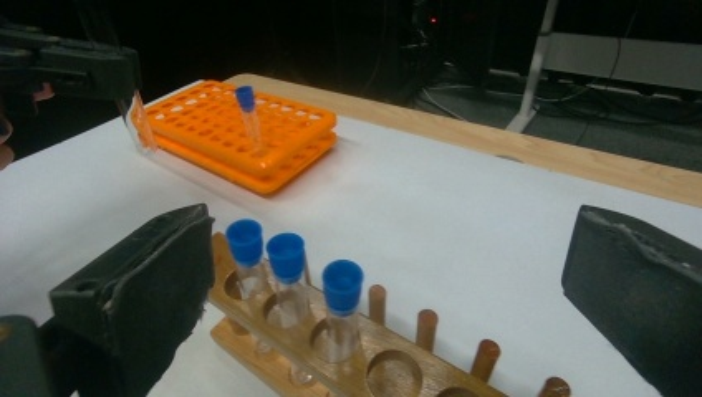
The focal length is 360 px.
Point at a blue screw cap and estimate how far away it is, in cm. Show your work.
Position in the image: (285, 243)
Endpoints: (285, 234), (285, 283)
Apparent size = 283 − 234 = 49 px
Real size ≈ 2.2 cm
Depth = focal length × real size / apparent size = 360 × 2.2 / 49 = 16.2 cm
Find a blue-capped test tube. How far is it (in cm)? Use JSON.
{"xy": [341, 275], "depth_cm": 14.5}
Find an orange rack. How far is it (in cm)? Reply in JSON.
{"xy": [196, 121], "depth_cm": 42.8}
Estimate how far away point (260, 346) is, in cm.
23.4
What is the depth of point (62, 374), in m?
0.056
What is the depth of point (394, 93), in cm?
174.1
